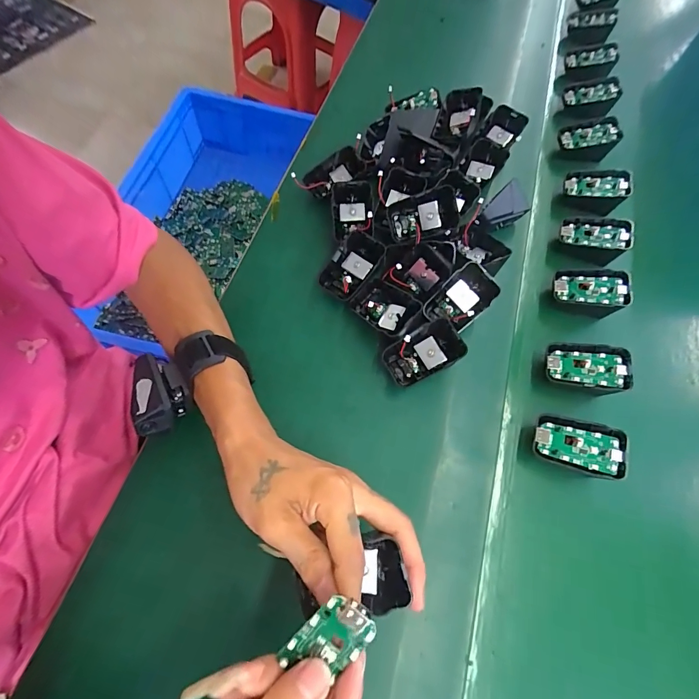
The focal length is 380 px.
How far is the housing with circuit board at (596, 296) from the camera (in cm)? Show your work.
Opposite edges: (550, 295), (631, 293)
Actual span ≈ 8.5 cm
Apparent span = √((631 - 550)² + (295 - 293)²) = 81 px
Distance = focal length × actual span / apparent span = 380 × 8.5 / 81 = 39.9 cm
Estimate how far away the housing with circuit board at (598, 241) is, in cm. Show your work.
Opposite edges: (555, 238), (633, 244)
Actual span ≈ 8.8 cm
Apparent span = √((633 - 555)² + (244 - 238)²) = 78 px
Distance = focal length × actual span / apparent span = 380 × 8.8 / 78 = 42.9 cm
